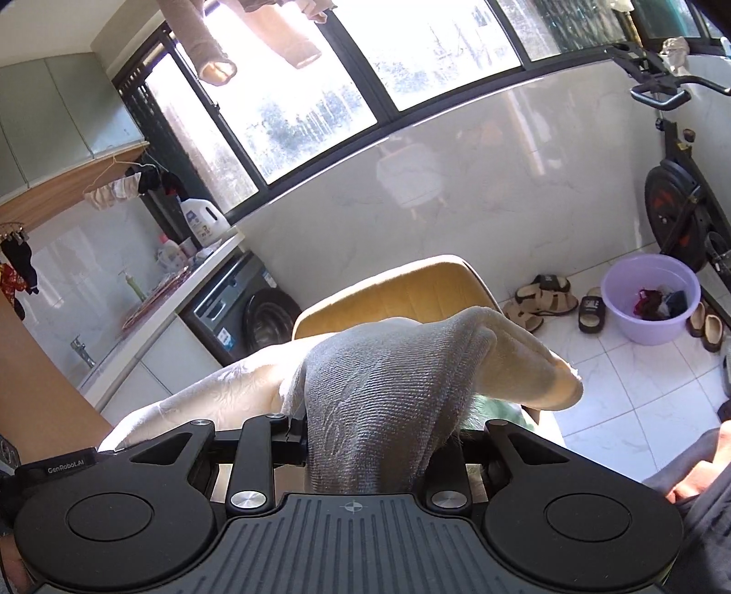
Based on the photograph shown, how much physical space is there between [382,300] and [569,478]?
0.522 metres

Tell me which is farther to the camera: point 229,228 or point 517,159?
point 229,228

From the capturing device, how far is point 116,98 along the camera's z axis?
52.66 inches

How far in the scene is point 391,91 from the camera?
119.1cm

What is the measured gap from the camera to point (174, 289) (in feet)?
3.883

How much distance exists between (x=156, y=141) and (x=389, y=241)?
1.386m

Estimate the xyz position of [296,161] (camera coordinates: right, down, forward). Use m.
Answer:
(-0.247, -0.721, 1.439)

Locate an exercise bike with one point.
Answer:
(676, 201)

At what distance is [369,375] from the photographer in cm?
8.7

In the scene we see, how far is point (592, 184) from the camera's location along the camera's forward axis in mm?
1121

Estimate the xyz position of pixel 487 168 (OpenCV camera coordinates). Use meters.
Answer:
(0.558, -0.608, 1.215)

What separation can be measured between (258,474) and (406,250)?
1.479 meters

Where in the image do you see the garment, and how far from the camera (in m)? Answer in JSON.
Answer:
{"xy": [389, 379], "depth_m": 0.084}

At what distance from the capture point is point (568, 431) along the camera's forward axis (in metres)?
0.900

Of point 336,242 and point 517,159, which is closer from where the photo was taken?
point 517,159

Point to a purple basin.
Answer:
[649,302]

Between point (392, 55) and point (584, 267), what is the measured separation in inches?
50.68

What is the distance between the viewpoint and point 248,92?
125.3 centimetres

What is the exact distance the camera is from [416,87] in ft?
3.814

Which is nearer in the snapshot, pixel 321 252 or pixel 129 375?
pixel 129 375
